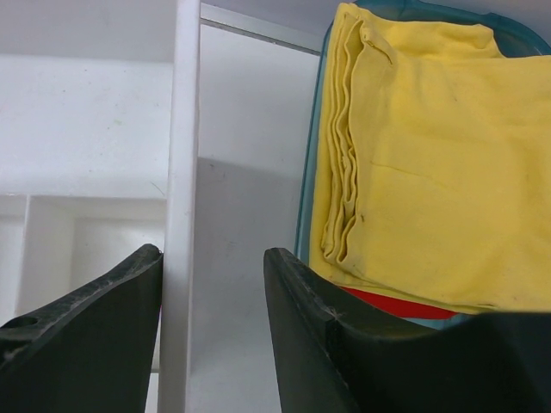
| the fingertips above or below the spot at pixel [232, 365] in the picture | above |
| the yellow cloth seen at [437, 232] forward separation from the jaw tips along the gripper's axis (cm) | 12.0 |
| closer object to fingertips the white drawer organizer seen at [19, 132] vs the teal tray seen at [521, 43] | white drawer organizer |
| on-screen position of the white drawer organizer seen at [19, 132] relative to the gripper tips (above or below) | above |
